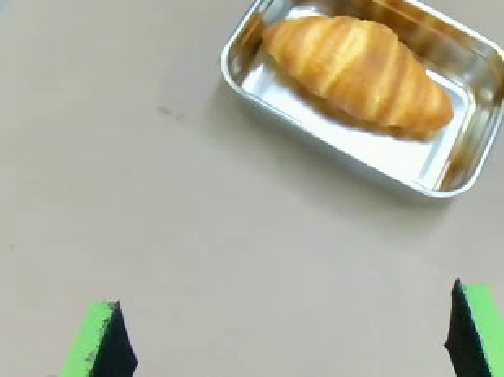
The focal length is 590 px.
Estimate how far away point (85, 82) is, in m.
0.428
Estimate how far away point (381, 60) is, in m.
0.404
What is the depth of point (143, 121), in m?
0.420
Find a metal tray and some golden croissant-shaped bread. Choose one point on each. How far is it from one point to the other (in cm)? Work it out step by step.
Metal tray: at (441, 166), depth: about 42.0 cm
Golden croissant-shaped bread: at (347, 60), depth: about 40.3 cm
Gap in the image plane: about 10.3 cm
Depth gap = 42.0 - 40.3 = 1.7 cm
Straight-line distance = sqrt(gap in the image plane^2 + depth gap^2) = sqrt(10.3^2 + 1.7^2) = 10.4 cm
